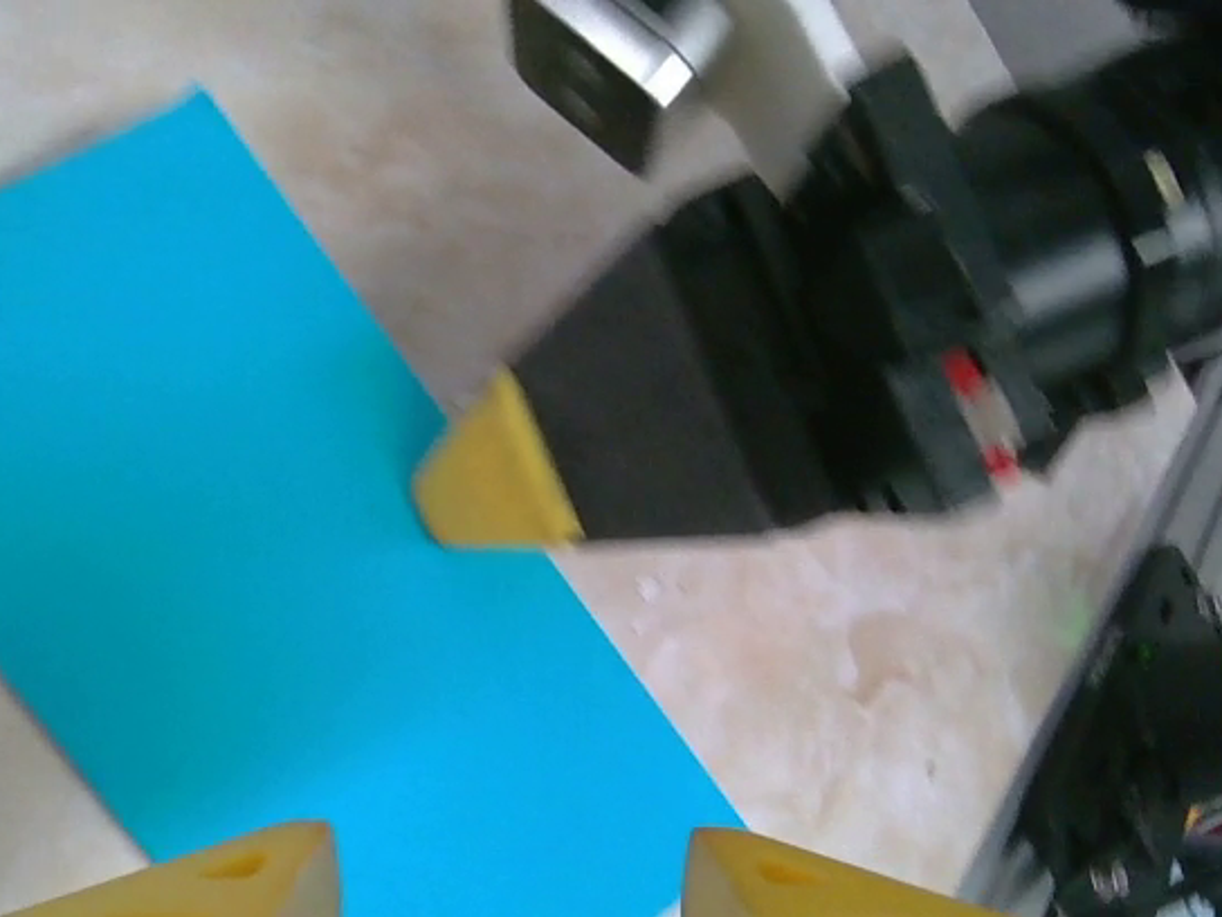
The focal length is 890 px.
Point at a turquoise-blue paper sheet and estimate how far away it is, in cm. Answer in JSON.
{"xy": [117, 405], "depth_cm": 18.6}
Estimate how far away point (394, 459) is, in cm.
21.6
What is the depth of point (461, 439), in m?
0.170
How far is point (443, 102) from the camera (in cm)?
25.6
